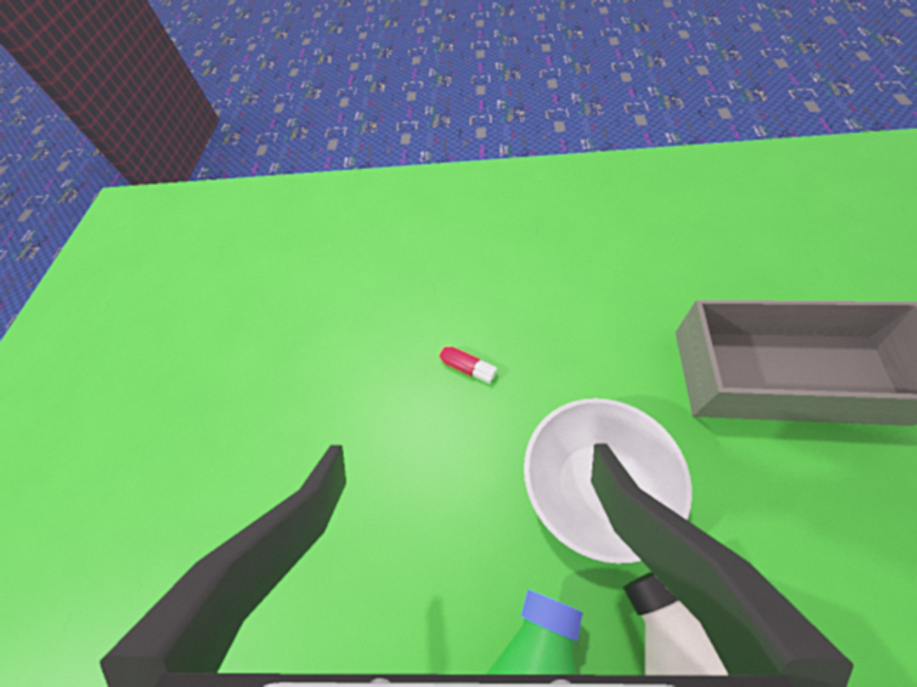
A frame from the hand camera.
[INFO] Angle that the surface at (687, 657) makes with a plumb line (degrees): 49°
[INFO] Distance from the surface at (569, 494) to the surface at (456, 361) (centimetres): 12.3 cm
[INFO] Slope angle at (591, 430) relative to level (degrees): 46°
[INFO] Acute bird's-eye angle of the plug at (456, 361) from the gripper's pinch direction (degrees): 30°
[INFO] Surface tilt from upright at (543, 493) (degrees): 38°
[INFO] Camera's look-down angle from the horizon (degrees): 59°
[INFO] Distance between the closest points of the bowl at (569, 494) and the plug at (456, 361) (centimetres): 5.8 cm
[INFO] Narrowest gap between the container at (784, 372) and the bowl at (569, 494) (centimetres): 3.9 cm
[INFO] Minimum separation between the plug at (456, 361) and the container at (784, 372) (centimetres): 13.8 cm
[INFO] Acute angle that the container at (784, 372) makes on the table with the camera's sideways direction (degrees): 5°
